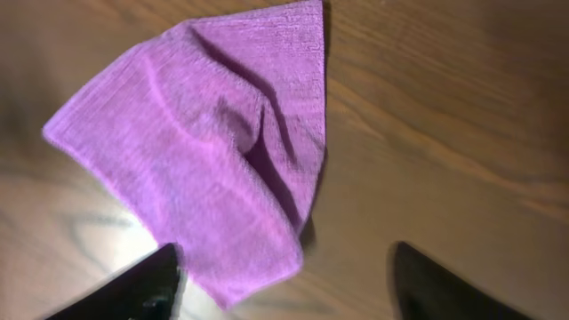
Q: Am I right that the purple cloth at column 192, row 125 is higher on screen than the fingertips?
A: yes
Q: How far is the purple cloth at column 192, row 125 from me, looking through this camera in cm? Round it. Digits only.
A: 29
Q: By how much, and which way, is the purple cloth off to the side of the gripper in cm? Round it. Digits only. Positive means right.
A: -9
